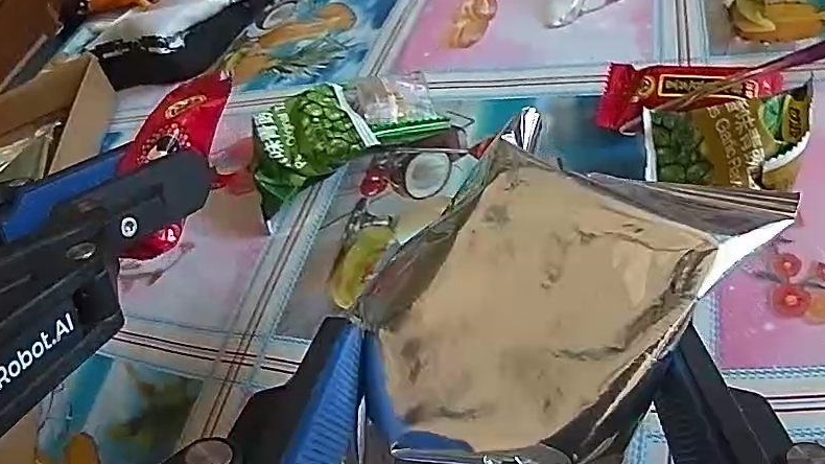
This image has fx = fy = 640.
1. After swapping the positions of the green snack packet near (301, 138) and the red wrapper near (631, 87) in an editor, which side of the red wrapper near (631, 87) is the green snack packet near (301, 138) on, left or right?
right
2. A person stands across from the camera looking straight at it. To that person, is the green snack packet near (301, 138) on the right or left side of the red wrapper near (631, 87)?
right
